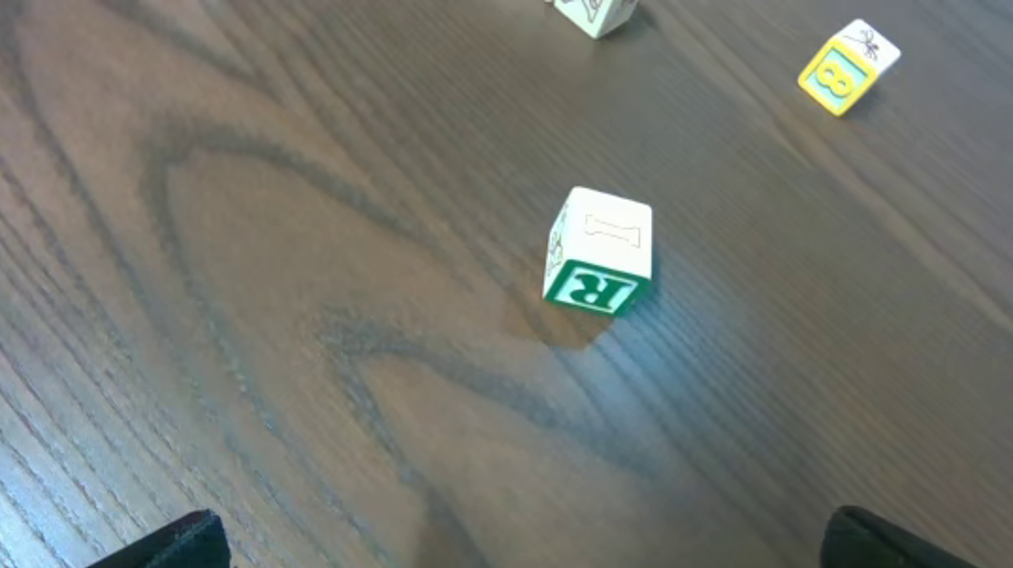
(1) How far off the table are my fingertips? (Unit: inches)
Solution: 3.5
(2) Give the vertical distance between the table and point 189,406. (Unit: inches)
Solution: 0.0
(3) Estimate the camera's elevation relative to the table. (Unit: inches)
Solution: 7.3
